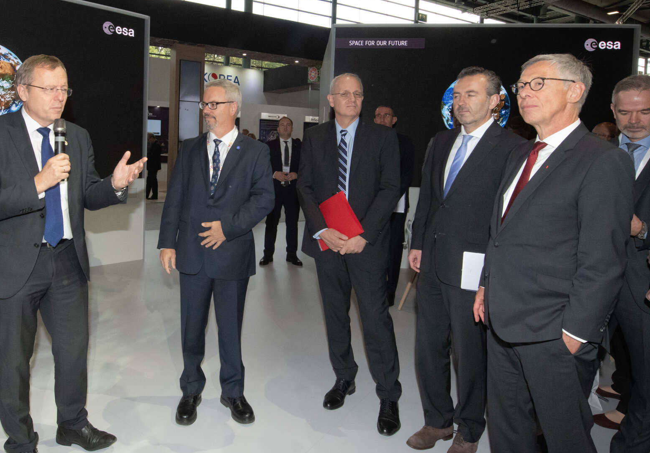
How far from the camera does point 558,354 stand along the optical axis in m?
1.72

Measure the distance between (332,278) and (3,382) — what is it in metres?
1.62

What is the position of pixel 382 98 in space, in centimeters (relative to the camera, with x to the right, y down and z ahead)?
(64, -143, 561)

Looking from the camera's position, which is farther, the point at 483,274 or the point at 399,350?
the point at 399,350

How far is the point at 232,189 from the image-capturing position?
2.62 metres

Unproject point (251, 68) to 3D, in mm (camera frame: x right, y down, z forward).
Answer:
(-3028, -6501, 20381)

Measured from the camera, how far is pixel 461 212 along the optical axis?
229 cm

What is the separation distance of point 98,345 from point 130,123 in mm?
3094

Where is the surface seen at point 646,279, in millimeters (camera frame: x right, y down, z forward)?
(1374, 223, 2211)

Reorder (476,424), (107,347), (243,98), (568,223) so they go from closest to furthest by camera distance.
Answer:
(568,223)
(476,424)
(107,347)
(243,98)

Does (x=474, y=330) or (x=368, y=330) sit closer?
(x=474, y=330)

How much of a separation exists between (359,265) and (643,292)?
4.21 feet

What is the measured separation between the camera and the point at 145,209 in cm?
650

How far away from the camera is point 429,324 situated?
8.09 ft

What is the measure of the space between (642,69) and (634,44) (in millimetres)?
26145

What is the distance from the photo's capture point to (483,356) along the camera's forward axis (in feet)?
7.80

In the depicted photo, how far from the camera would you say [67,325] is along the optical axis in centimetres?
226

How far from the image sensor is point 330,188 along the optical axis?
2.79 m

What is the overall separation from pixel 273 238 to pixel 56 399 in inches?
166

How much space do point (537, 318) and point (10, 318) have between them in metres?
2.05

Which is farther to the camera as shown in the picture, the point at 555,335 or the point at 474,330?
the point at 474,330

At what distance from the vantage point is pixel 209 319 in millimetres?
4315

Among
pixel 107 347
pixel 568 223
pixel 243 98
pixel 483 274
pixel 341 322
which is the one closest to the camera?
pixel 568 223
